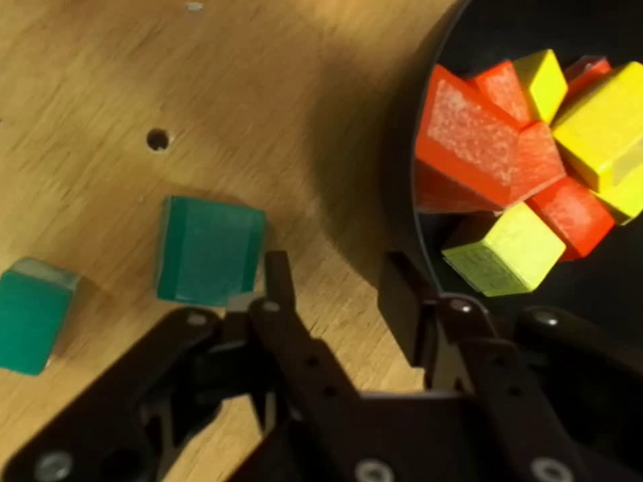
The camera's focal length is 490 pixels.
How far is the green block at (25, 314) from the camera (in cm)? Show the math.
Actual size ≈ 4.0 cm
Opposite edges: (5, 367), (45, 264)
Size in the image = sqrt((45 - 5)^2 + (367 - 264)^2) = 110 px
Depth = focal length * actual size / size in the image = 490 * 4.0 / 110 = 17.8 cm
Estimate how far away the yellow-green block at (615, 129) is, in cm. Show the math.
Actual size ≈ 3.8 cm
Opposite edges: (588, 92), (641, 163)
Size in the image = sqrt((641 - 588)^2 + (163 - 92)^2) = 89 px
Depth = focal length * actual size / size in the image = 490 * 3.8 / 89 = 20.9 cm
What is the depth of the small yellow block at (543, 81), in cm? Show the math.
Actual size ≈ 2.8 cm
Opposite edges: (533, 54), (555, 114)
Size in the image = sqrt((555 - 533)^2 + (114 - 54)^2) = 64 px
Depth = focal length * actual size / size in the image = 490 * 2.8 / 64 = 21.4 cm
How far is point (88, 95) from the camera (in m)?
0.20
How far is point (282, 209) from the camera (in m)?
0.22
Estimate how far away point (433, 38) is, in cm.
17.2
